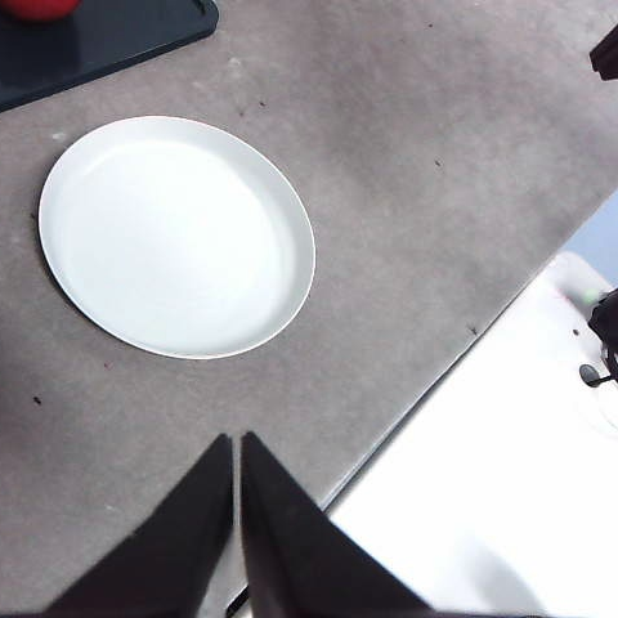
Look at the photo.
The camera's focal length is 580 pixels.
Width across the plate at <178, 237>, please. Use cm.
18.6 centimetres
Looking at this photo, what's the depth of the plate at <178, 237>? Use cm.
39.8 centimetres
